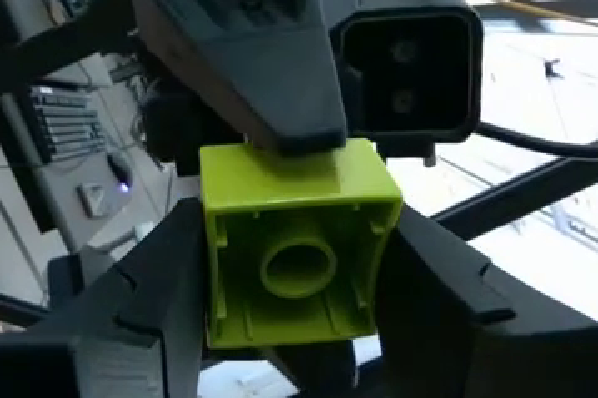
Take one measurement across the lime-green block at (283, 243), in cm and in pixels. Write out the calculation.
Real size ≈ 2.8 cm
Edge pixels: (209, 247), (385, 239)
Size in pixels = √((385 - 209)² + (247 - 239)²) = 176 px
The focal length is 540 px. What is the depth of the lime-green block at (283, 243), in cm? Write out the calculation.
Depth = focal length × real size / size in pixels = 540 × 2.8 / 176 = 8.6 cm
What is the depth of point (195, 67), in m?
0.10
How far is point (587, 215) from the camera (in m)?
2.90
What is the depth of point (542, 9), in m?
1.75
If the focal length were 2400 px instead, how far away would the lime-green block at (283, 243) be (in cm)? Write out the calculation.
Depth = focal length × real size / size in pixels = 2400 × 2.8 / 176 = 38.2 cm
